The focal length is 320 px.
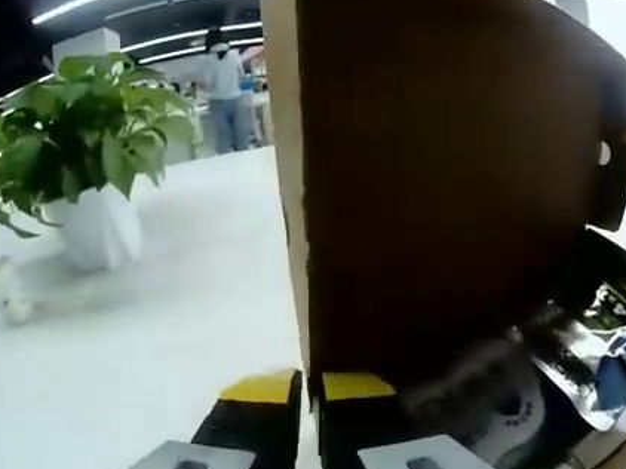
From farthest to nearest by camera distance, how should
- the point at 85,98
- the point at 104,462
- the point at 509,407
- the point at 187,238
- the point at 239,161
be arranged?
the point at 239,161
the point at 187,238
the point at 85,98
the point at 104,462
the point at 509,407

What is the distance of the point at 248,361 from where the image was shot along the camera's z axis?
0.254m

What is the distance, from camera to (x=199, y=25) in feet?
16.489

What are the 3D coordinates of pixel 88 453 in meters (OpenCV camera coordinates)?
(-0.175, 0.176, 0.155)

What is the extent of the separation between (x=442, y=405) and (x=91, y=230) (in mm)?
445

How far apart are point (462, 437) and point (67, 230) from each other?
0.481 m

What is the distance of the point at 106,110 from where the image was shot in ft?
1.014

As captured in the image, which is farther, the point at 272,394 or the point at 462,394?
the point at 462,394

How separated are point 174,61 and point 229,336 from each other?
6653 mm

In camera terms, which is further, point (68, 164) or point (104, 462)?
point (68, 164)

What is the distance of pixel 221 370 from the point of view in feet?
0.807

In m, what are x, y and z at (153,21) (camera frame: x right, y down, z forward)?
(-2.800, -3.804, 4.138)

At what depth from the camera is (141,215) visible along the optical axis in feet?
1.852

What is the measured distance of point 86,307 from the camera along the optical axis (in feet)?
1.043

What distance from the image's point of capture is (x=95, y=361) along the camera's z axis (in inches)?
9.64

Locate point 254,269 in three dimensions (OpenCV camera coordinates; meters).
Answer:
(-0.071, 0.043, 0.380)

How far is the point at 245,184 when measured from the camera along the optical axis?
0.654 m

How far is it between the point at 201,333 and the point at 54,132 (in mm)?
292

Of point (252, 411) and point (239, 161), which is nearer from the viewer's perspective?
point (252, 411)

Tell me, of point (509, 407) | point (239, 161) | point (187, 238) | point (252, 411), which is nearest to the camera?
point (252, 411)

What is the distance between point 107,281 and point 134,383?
0.665 ft

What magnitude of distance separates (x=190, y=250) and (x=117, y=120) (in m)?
0.210

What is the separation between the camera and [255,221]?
49.3 centimetres
